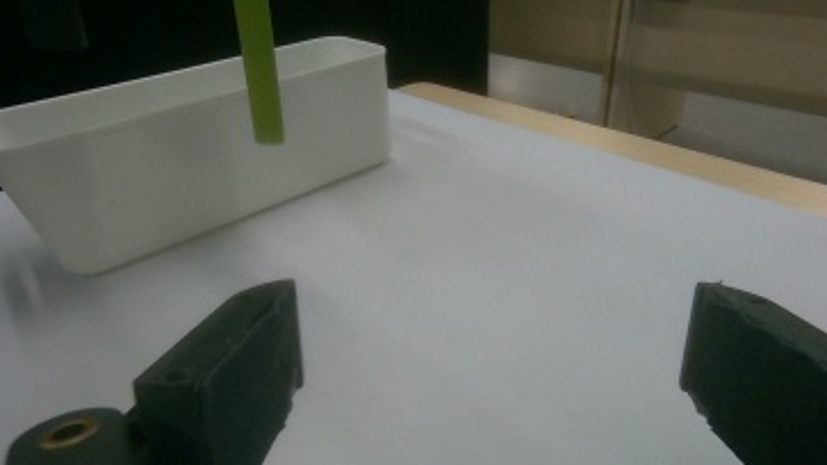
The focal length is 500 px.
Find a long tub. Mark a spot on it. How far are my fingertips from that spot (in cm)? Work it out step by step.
Where the fingertips would meet: pixel (485, 302), depth ≈ 11.2 cm
Long tub: pixel (178, 149), depth ≈ 32.7 cm
Forward = object depth − fingertip depth = 32.7 − 11.2 = 21.5 cm
Right of the fingertips ≈ -18.6 cm
Down from the fingertips ≈ -8.9 cm
Distance = √(forward² + right² + down²) = √(21.5² + (-18.6)² + (-8.9)²) = 29.8 cm
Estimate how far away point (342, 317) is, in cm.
28.9
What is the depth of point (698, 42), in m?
1.507
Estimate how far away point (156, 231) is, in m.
0.341
